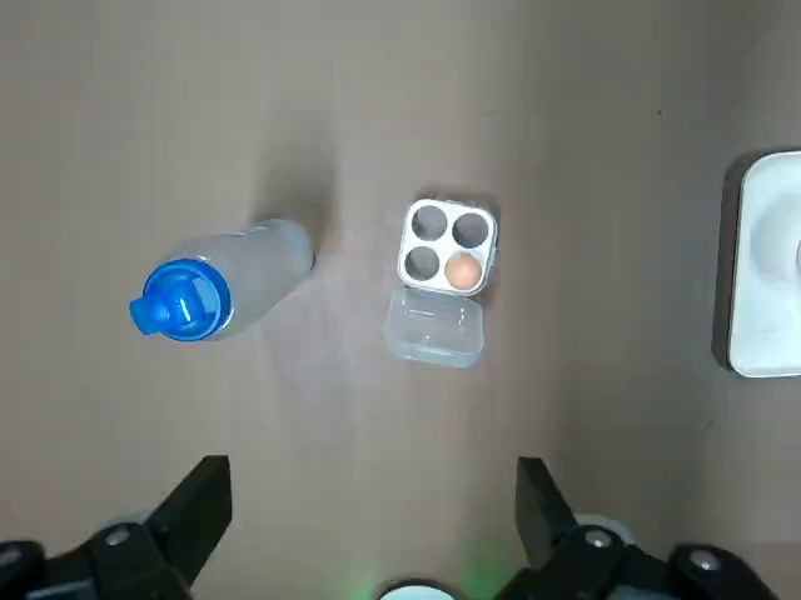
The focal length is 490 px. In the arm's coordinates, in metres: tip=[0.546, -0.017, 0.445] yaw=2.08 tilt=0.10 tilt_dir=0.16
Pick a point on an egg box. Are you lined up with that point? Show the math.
Egg box: pixel (431, 230)
Spot straight below the gripper: (413, 270)
Offset right in the image: about 0.020 m
Offset up in the image: about 0.046 m
Image right, in the arm's axes = (cos(yaw), sin(yaw)) = (cos(2.08), sin(2.08)) = (-0.487, 0.873)
Image up, in the arm's axes = (-sin(yaw), cos(yaw)) = (-0.873, -0.487)
Move = offset right * image right + offset up * image up = 0.020 * (-0.487, 0.873) + 0.046 * (-0.873, -0.487) = (-0.050, -0.005) m
New position = tip + move = (0.546, -0.017) + (-0.050, -0.005) = (0.496, -0.022) m
Length of the move = sqrt((-0.050)^2 + (-0.005)^2) = 0.050 m
Lined up (within 0.02 m)? 0.050 >= 0.02, so no
